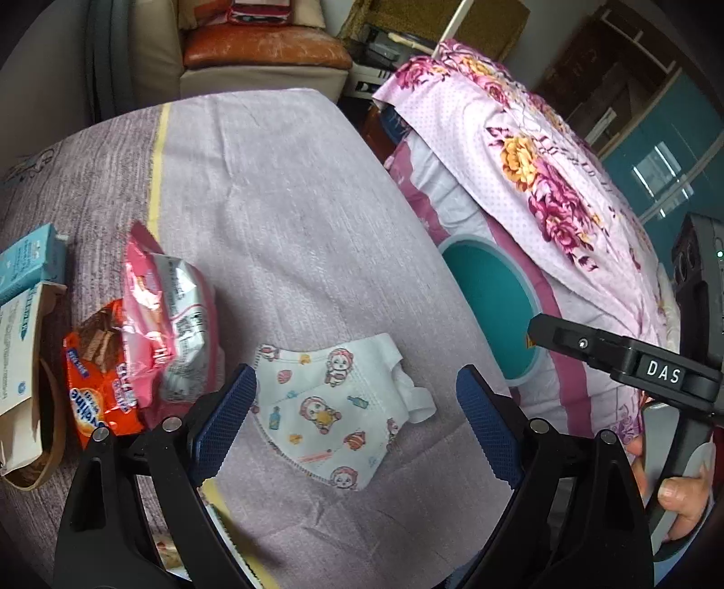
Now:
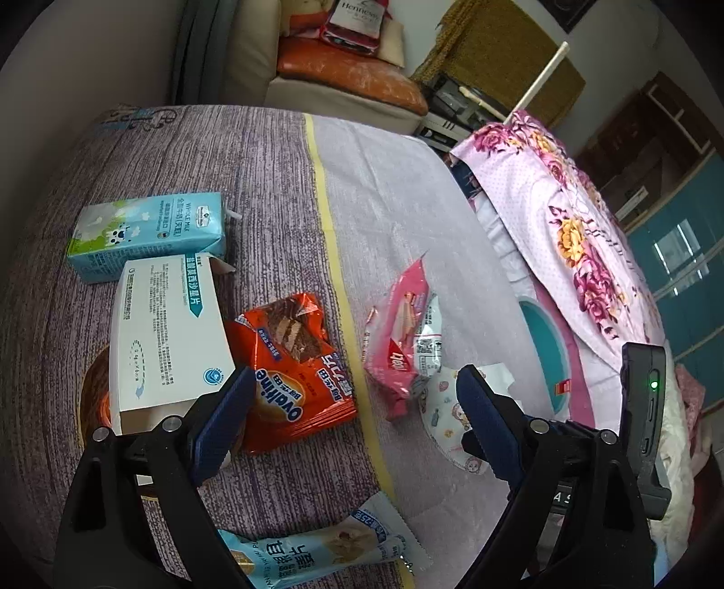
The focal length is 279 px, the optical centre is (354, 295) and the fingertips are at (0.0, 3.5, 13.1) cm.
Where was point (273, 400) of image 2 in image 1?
[84, 417]
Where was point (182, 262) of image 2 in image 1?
[26, 296]
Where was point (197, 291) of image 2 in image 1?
[27, 319]
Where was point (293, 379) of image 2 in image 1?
[99, 393]
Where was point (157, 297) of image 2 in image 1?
[8, 332]
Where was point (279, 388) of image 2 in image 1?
[89, 404]
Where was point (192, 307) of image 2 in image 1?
[22, 334]
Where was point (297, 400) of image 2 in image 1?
[98, 414]
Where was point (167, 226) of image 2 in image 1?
[18, 268]
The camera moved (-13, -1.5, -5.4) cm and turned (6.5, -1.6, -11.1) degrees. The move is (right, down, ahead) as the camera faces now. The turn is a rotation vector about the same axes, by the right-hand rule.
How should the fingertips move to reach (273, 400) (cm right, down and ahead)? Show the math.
In image 1: (84, 417)
Lens distortion: too large to triangulate
Depth by eye: about 13.5 cm
Right of the camera: about -4.2 cm
Down from the camera: about 5.6 cm
From the fingertips = (right, down, depth) - fingertips = (-4.2, 5.6, 13.5) - (0.0, 3.5, 13.1) = (-4.2, 2.1, 0.4) cm
Between the fingers? no
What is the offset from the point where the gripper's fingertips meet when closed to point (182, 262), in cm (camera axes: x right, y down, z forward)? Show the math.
In image 1: (26, 296)
Lens distortion: too large to triangulate
Depth by eye: about 15.3 cm
Right of the camera: about -11.0 cm
Down from the camera: about -2.1 cm
From the fingertips = (right, down, depth) - fingertips = (-11.0, -2.1, 15.3) - (0.0, 3.5, 13.1) = (-11.0, -5.6, 2.2) cm
Between the fingers? no
